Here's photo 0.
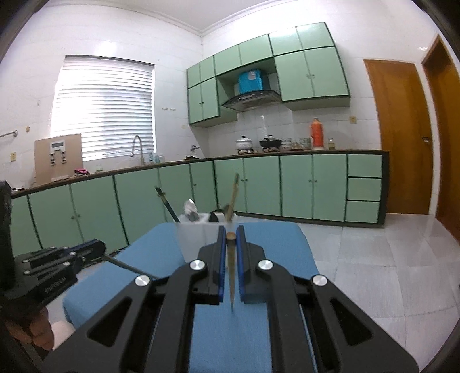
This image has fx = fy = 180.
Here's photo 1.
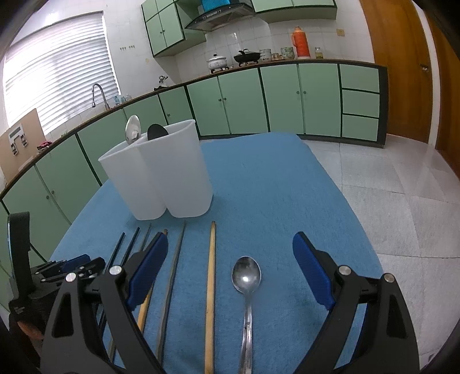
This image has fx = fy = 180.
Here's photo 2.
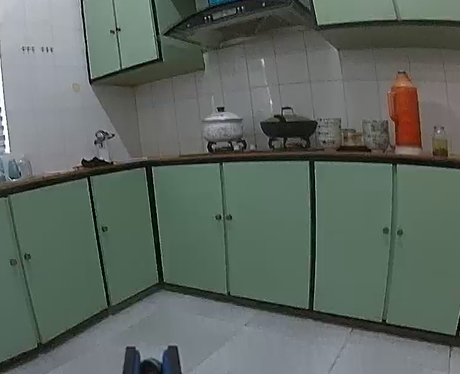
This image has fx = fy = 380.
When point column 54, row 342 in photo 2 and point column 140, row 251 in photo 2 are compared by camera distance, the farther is point column 140, row 251 in photo 2.
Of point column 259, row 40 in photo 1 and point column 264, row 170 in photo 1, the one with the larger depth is point column 259, row 40 in photo 1.
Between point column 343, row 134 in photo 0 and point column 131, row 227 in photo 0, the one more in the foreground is point column 131, row 227 in photo 0.
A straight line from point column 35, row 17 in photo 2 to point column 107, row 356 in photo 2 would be 2.08 meters long.
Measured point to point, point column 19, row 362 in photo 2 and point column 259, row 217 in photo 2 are 1.31 meters apart.
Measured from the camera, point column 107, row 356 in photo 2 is 1.41 meters away.
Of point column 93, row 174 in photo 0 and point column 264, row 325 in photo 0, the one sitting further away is point column 93, row 174 in photo 0.
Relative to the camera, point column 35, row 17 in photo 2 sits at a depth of 2.00 meters.
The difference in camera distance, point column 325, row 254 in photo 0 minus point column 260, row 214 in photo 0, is -0.96 meters.
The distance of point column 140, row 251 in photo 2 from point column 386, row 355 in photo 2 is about 1.39 meters.
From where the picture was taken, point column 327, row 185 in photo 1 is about 0.24 meters away.
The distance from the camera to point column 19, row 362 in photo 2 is 1.33 meters.
